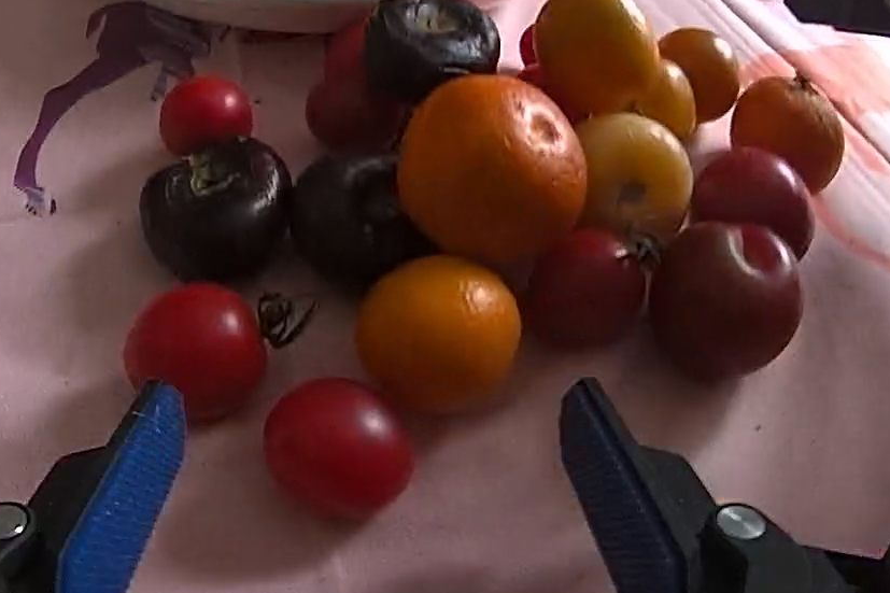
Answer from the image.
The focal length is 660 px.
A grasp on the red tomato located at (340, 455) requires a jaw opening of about 3 centimeters.
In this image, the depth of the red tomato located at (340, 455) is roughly 12 centimeters.
